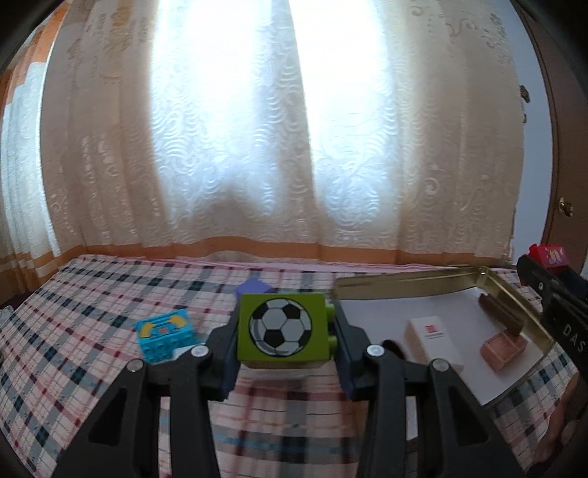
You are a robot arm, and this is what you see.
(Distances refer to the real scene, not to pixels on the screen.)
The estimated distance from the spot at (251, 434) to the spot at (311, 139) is 363 mm.
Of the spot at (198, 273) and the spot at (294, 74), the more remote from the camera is the spot at (198, 273).
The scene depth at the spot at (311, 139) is 306 mm.
